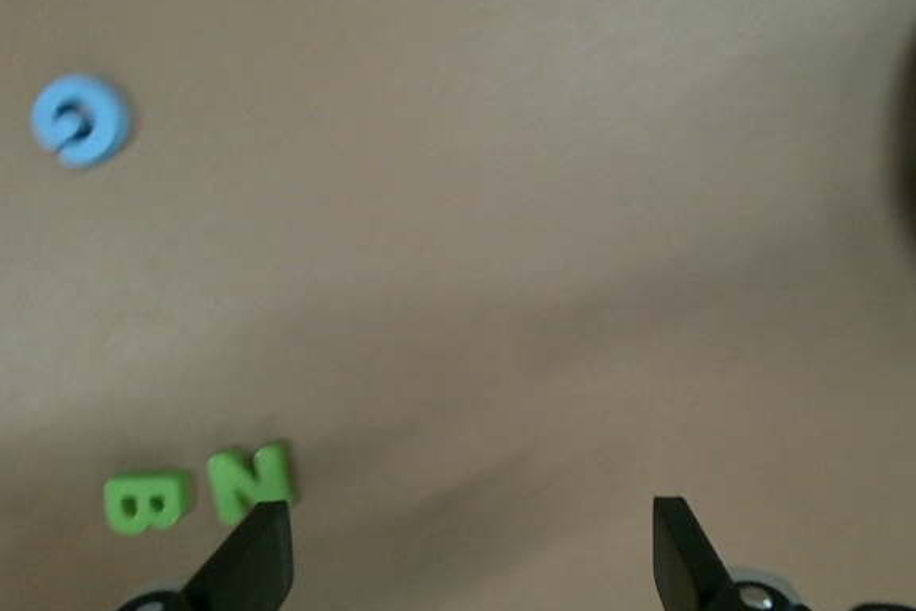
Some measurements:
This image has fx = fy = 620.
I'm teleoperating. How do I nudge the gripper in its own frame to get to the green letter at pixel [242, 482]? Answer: 4.1 inches to the left / 1.4 inches down / 3.7 inches forward
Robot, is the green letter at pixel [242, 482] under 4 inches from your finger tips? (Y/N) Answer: N
